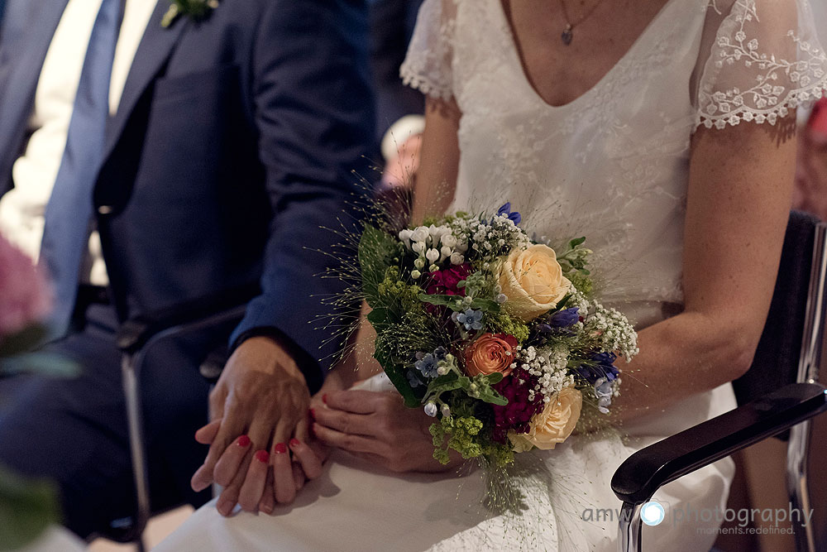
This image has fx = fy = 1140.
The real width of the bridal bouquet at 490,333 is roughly 10 inches.
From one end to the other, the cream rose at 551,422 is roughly 3 inches.
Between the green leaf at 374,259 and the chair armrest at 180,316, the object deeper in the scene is the chair armrest.
